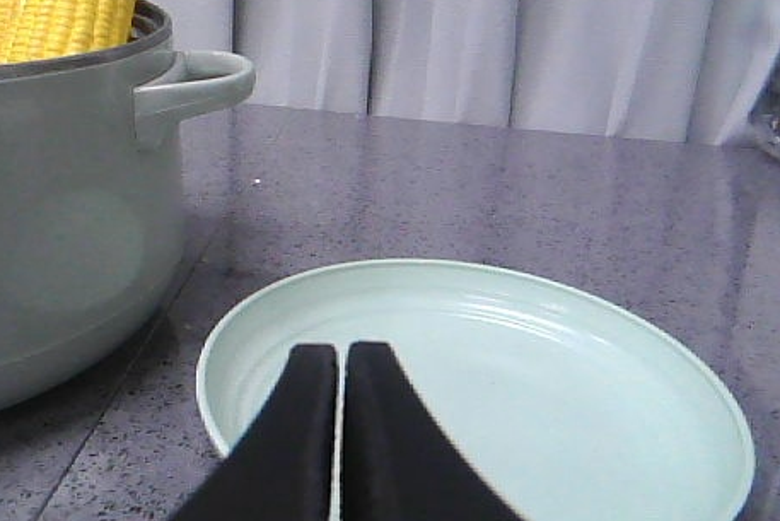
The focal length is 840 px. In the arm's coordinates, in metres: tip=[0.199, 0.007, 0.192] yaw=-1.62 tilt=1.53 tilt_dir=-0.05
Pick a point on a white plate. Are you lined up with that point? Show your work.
White plate: at (605, 433)
Spot straight below the gripper: below the image
Offset right in the image ~ 0.110 m
Offset up in the image ~ 0.159 m
Image right, in the arm's axes = (cos(yaw), sin(yaw)) = (cos(-1.62), sin(-1.62)) = (-0.049, -0.999)
Image up, in the arm's axes = (-sin(yaw), cos(yaw)) = (0.999, -0.049)
Move = offset right * image right + offset up * image up = 0.110 * (-0.049, -0.999) + 0.159 * (0.999, -0.049) = (0.153, -0.118) m
New position = tip + move = (0.199, 0.007) + (0.153, -0.118) = (0.352, -0.111) m
Length of the move = sqrt(0.153**2 + (-0.118)**2) = 0.193 m
Lined up (within 0.02 m)? 0.193 >= 0.02, so no
